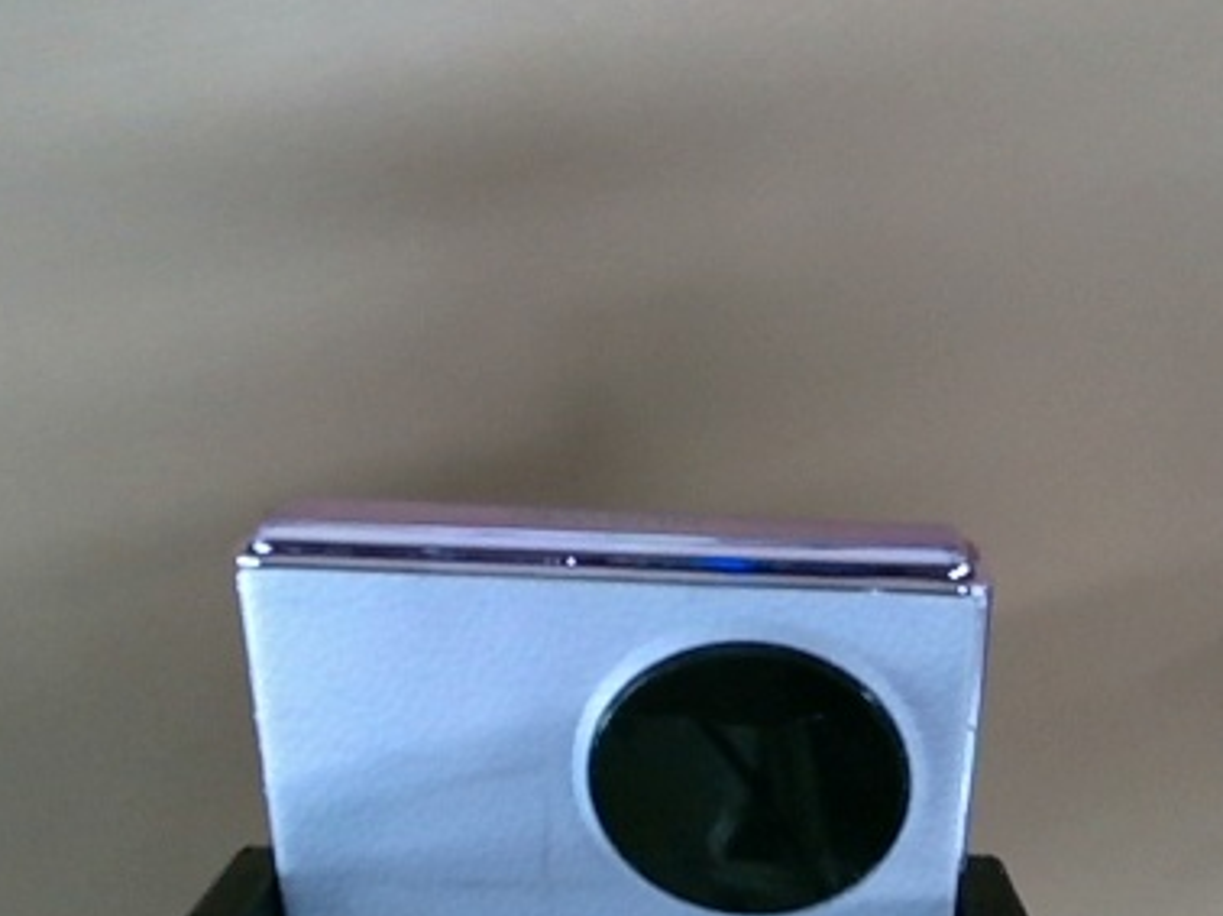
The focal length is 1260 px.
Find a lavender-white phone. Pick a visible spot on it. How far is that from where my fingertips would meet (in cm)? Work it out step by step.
Where the fingertips would meet: pixel (620, 896), depth: about 16.4 cm
Lavender-white phone: pixel (616, 846), depth: about 12.8 cm
Ahead = object depth - fingertip depth = 12.8 - 16.4 = -3.6 cm
Right of the fingertips: about 0.2 cm
Down from the fingertips: about -1.9 cm
Distance = sqrt(ahead^2 + right^2 + down^2) = sqrt((-3.6)^2 + 0.2^2 + (-1.9)^2) = 4.1 cm
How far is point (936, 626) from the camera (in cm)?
11.9
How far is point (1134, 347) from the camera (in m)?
0.33
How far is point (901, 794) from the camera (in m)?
0.12
